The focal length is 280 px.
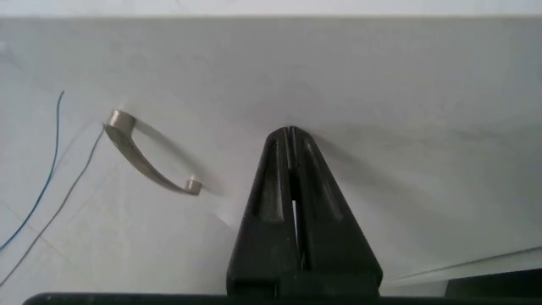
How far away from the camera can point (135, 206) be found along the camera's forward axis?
1.005m

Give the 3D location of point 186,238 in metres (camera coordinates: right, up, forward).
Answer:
(-0.268, -0.282, 0.898)

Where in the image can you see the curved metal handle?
[142,163]

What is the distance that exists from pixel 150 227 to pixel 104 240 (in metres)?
0.180

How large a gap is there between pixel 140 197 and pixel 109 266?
0.794 feet

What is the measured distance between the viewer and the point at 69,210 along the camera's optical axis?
107.0cm

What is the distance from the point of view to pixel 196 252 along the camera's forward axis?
870 millimetres

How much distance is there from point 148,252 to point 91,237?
0.832 ft

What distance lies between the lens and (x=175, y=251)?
88.6 cm

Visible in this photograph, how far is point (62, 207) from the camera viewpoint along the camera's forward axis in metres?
1.079

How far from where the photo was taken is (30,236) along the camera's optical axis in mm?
1027

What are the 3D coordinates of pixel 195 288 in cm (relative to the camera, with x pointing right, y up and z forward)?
(-22.1, -40.8, 82.3)

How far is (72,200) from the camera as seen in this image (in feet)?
3.574

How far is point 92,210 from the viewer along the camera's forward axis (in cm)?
104.6
